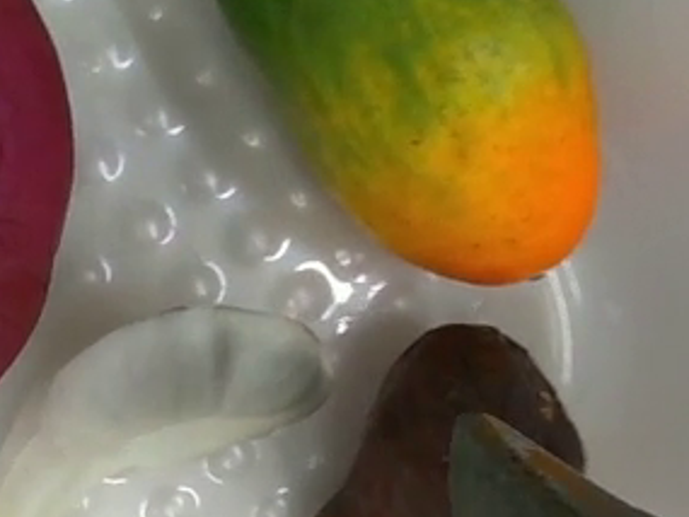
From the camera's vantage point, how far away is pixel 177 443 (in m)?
0.212

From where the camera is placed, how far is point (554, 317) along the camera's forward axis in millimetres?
264

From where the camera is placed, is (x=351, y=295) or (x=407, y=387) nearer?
(x=407, y=387)

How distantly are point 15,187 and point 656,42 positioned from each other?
0.122 metres

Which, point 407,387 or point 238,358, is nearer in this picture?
point 238,358

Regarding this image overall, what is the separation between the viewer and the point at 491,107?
0.193 m

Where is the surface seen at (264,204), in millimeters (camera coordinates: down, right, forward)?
(-12, -19, 242)

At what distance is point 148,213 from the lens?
233 mm

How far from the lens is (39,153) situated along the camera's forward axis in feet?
0.583

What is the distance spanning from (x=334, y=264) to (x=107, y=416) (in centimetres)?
7.2

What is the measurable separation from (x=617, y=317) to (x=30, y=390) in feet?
0.452

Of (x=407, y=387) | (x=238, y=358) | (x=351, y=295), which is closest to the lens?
(x=238, y=358)

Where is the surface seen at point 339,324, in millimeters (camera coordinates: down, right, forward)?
(16, -2, 250)

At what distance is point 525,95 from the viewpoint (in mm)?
194

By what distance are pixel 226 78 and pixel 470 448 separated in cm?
12.5

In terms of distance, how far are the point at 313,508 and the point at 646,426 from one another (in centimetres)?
8.1

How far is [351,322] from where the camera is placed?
0.823ft

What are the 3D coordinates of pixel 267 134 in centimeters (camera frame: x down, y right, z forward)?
(-2.8, -1.9, 24.2)

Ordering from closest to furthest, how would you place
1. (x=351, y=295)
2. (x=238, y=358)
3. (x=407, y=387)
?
(x=238, y=358) < (x=407, y=387) < (x=351, y=295)

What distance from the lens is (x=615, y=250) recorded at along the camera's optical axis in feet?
0.819

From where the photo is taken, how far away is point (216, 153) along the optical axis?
0.238 m

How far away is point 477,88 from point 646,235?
6.9 centimetres
